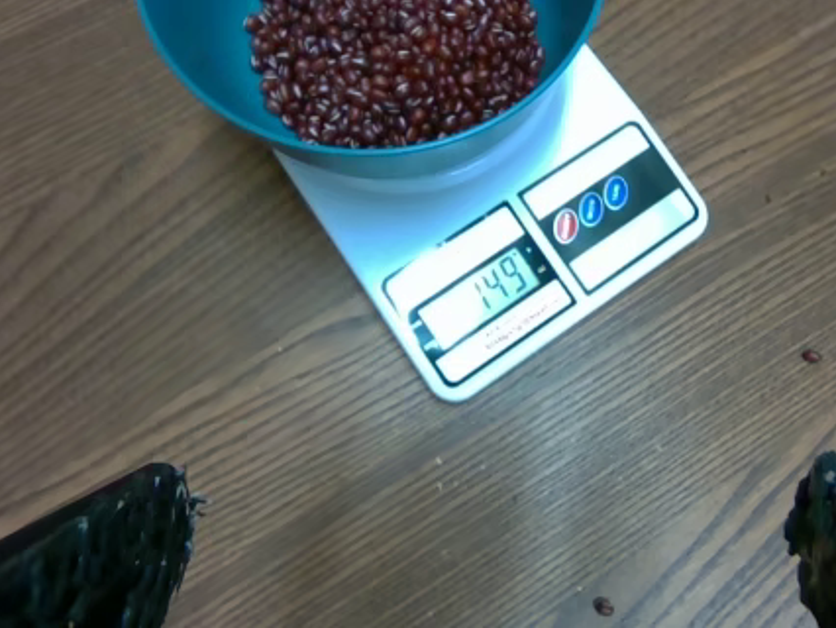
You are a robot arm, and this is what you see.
Distance from the claw tips to the white scale located at (491, 248) is estimated at 19 cm.
